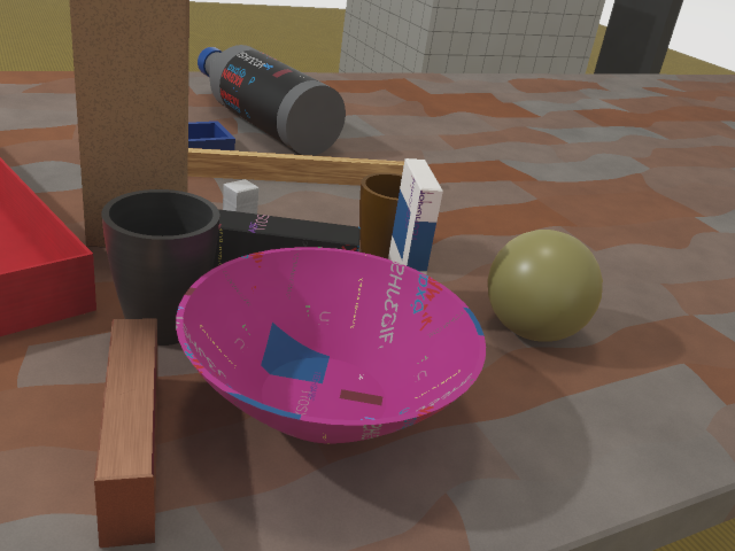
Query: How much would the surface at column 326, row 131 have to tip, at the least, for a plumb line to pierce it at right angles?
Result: 90°
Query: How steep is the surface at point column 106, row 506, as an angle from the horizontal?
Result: 90°
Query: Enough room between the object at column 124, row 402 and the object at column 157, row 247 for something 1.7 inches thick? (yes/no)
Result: no
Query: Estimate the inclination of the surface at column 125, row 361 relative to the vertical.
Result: 90°
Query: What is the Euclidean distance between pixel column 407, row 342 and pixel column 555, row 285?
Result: 3.6 inches
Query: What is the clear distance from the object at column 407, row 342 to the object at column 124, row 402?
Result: 0.6 inches
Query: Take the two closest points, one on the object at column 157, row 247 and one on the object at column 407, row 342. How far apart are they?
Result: 0.3 inches
